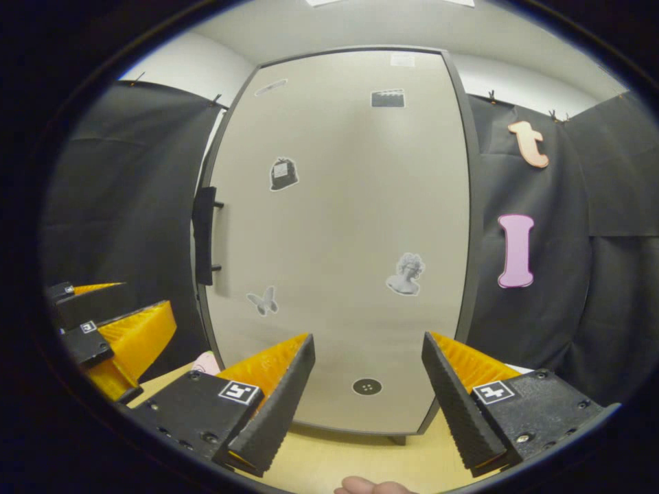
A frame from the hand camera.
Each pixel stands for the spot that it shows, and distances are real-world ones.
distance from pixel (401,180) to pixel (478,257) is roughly 130 mm
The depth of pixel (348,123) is 233 mm.
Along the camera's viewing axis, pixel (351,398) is 249 mm out.
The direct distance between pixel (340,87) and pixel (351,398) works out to 509 mm.
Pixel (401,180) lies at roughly 219 mm from the camera.
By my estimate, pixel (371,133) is 226 mm from the camera.
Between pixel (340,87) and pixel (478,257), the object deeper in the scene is pixel (340,87).
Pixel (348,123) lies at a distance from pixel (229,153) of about 178 mm.
